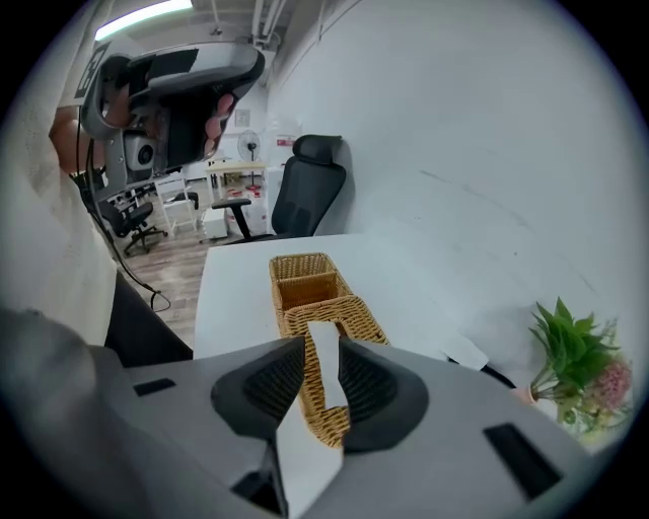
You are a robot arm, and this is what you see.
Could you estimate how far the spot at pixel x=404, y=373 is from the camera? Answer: Approx. 5.8 centimetres
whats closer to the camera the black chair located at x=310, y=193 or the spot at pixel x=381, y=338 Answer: The spot at pixel x=381, y=338
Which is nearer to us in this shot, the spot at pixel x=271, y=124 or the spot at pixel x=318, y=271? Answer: The spot at pixel x=318, y=271
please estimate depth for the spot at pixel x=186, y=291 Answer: Approx. 109.3 centimetres
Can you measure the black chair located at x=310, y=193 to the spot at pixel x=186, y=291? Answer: Approx. 136.3 centimetres
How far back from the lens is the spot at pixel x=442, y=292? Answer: Approx. 36.3 centimetres
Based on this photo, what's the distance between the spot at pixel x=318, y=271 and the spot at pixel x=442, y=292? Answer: Approx. 35.0 centimetres
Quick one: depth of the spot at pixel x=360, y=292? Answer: Approx. 38.2 centimetres
